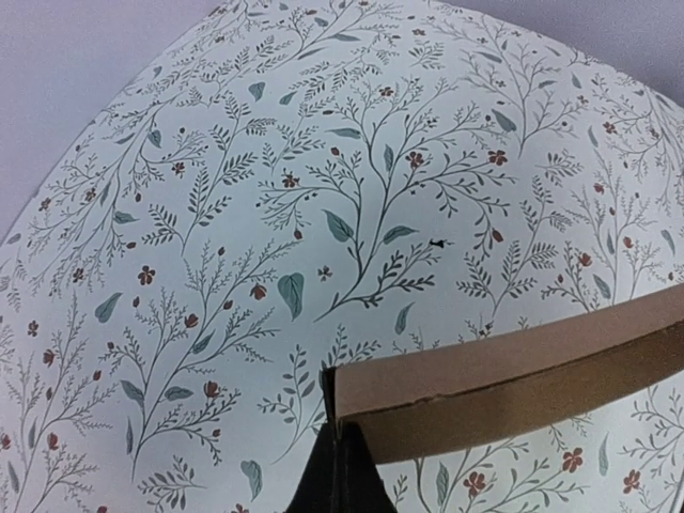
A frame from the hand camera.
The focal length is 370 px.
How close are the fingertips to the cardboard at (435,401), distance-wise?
approximately 2.8 centimetres
